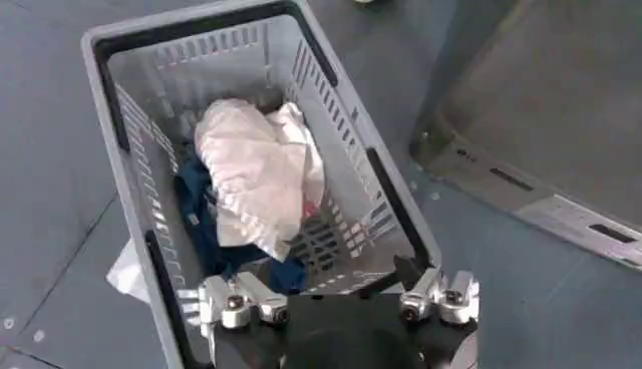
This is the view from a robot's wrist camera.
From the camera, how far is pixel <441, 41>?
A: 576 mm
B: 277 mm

A

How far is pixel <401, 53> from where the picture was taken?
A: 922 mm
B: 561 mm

B

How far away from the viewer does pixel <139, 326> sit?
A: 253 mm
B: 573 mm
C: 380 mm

C

